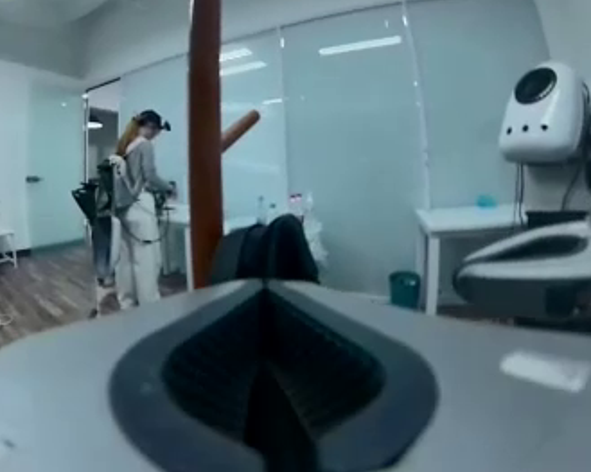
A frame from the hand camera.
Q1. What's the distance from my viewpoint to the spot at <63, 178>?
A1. 3021 millimeters.

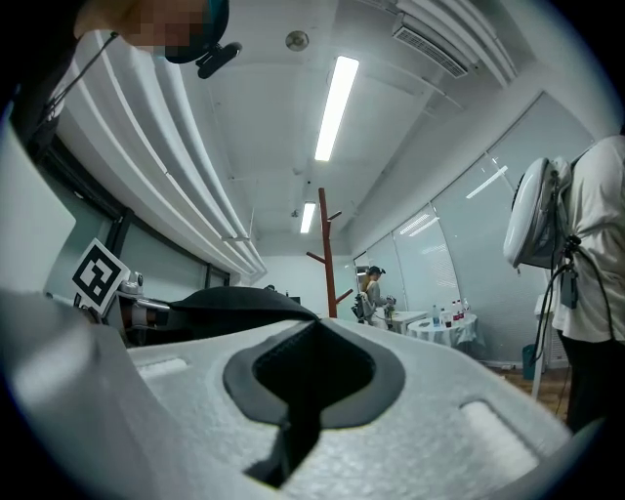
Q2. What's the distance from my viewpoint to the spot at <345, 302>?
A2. 4460 millimeters.

